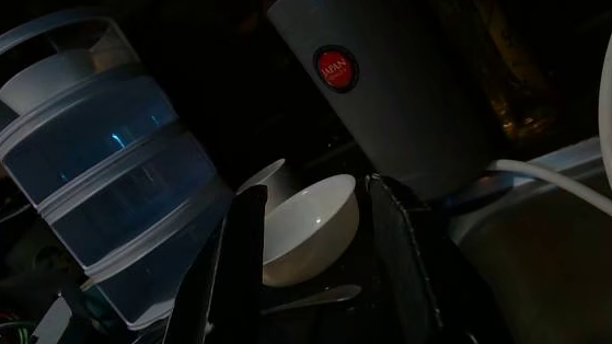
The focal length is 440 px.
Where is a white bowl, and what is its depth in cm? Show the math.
Location: (61, 70)
Edges: (5, 103), (90, 53)
Size in pixels = √((90 − 5)² + (103 − 53)²) = 99 px
Actual size ≈ 13.3 cm
Depth = focal length × actual size ÷ size in pixels = 440 × 13.3 ÷ 99 = 59.1 cm
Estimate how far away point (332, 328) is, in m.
0.34
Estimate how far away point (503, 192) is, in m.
0.41
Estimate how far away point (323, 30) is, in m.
0.41
